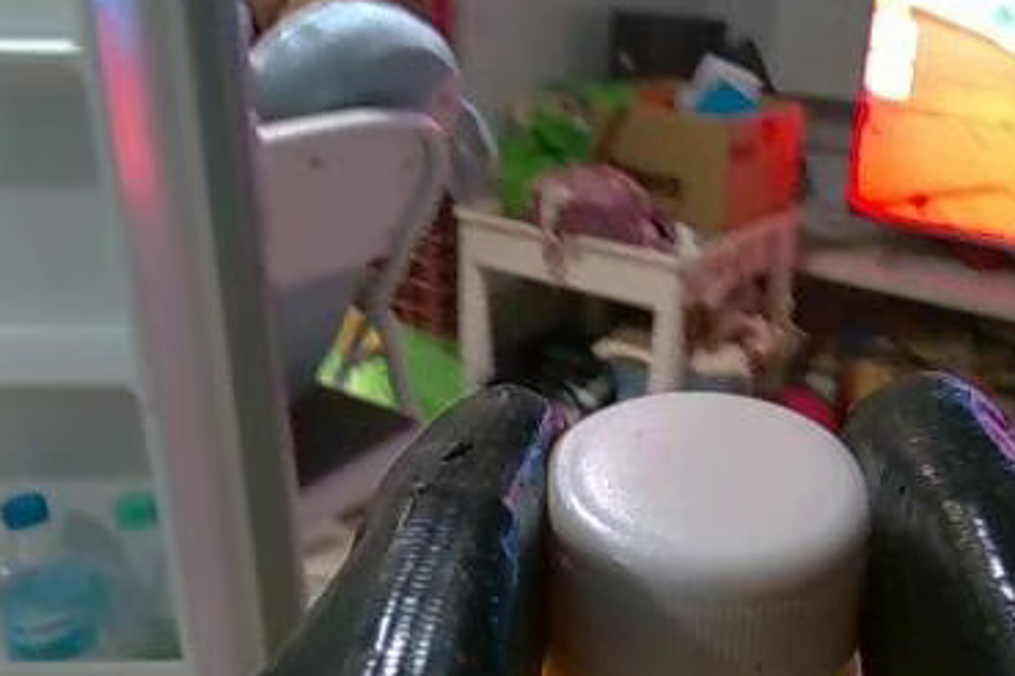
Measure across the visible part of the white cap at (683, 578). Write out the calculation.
Actual span ≈ 2.3 cm
Opposite edges: (558, 577), (860, 581)
Apparent span = √((860 - 558)² + (581 - 577)²) = 302 px
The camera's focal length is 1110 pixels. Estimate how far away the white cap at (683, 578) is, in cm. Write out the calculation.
Depth = focal length · actual span / apparent span = 1110 · 2.3 / 302 = 8.5 cm
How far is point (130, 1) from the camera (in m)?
0.612
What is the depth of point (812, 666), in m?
0.084
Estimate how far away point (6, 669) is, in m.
0.786
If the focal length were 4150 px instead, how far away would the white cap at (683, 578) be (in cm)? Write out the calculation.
Depth = focal length · actual span / apparent span = 4150 · 2.3 / 302 = 31.6 cm
